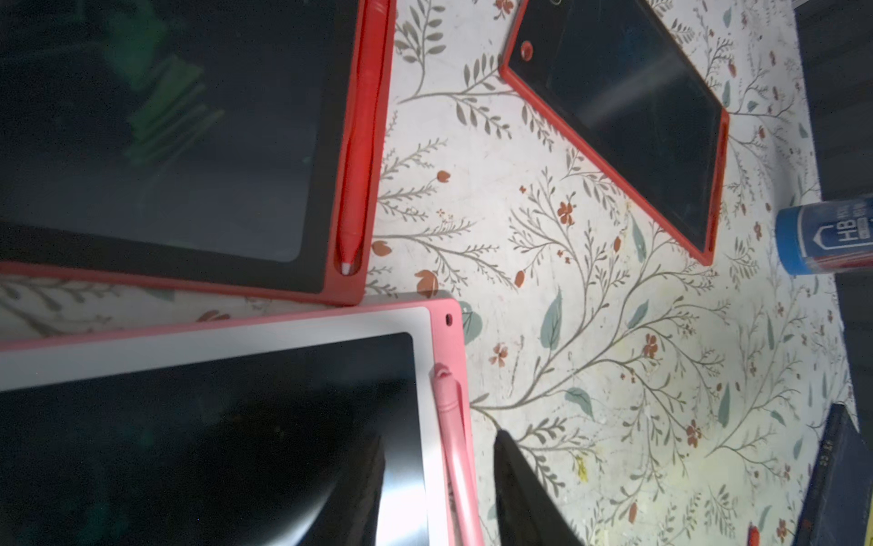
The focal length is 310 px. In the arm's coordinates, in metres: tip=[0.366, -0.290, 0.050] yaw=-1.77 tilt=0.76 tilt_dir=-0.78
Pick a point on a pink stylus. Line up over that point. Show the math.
Pink stylus: pixel (453, 449)
Going straight down, the gripper lands at: (403, 419)
Offset right in the image ≈ 0.022 m
Offset up in the image ≈ -0.014 m
Image right, in the arm's axes = (cos(yaw), sin(yaw)) = (cos(-1.77), sin(-1.77)) = (-0.198, -0.980)
Image up, in the arm's axes = (-sin(yaw), cos(yaw)) = (0.980, -0.198)
Move = offset right · image right + offset up · image up = 0.022 · (-0.198, -0.980) + (-0.014) · (0.980, -0.198) = (-0.018, -0.019) m
New position = tip + move = (0.366, -0.290) + (-0.018, -0.019) = (0.348, -0.309) m
Length of the move = √((-0.018)² + (-0.019)²) = 0.026 m
Lined up before moving (within 0.02 m)? 0.026 ≥ 0.02, so no
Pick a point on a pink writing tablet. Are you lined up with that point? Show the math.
Pink writing tablet: pixel (189, 345)
Going straight down, the gripper lands at: (403, 419)
Offset right in the image ≈ -0.069 m
Offset up in the image ≈ 0.029 m
Image right, in the arm's axes = (cos(yaw), sin(yaw)) = (cos(-1.77), sin(-1.77)) = (-0.198, -0.980)
Image up, in the arm's axes = (-sin(yaw), cos(yaw)) = (0.980, -0.198)
Move = offset right · image right + offset up · image up = -0.069 · (-0.198, -0.980) + 0.029 · (0.980, -0.198) = (0.042, 0.062) m
New position = tip + move = (0.366, -0.290) + (0.042, 0.062) = (0.408, -0.228) m
Length of the move = √(0.042² + 0.062²) = 0.075 m
Lined up (within 0.02 m)? 0.075 ≥ 0.02, so no
